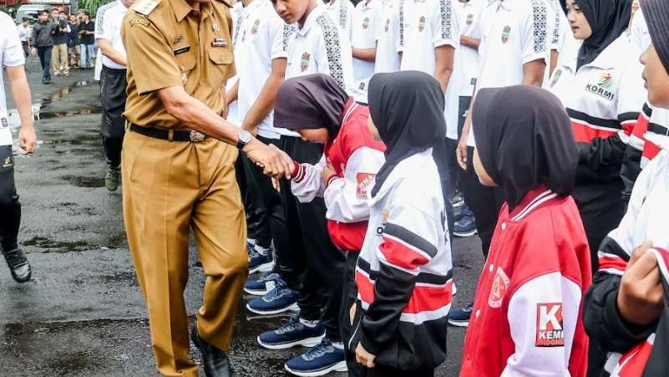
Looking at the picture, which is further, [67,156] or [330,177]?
[67,156]

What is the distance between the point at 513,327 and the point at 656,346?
0.81m

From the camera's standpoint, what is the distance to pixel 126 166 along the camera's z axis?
3834 millimetres

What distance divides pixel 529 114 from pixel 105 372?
8.89 feet

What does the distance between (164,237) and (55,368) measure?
1031mm

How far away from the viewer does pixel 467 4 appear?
7.90 meters

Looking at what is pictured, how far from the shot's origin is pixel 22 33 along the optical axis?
1197 inches

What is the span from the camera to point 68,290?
17.3ft

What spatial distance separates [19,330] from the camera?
463cm

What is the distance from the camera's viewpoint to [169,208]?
3.76 metres

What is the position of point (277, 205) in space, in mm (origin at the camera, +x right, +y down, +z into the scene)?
(-357, 104, 5009)

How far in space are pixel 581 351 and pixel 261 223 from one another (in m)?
3.64

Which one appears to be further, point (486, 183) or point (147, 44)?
point (147, 44)

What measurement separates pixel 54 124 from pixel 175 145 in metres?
10.1

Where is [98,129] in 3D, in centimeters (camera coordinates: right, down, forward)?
(-375, -94, 1252)

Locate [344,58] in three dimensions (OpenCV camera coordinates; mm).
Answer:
(61, -798, 4891)

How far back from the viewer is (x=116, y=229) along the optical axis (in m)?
6.78

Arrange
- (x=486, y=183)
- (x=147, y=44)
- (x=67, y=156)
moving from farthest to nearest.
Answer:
(x=67, y=156), (x=147, y=44), (x=486, y=183)

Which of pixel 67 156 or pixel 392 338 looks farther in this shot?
pixel 67 156

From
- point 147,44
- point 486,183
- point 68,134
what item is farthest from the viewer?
point 68,134

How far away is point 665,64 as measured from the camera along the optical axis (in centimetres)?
160

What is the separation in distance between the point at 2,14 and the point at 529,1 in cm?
334

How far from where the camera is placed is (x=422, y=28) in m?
5.55
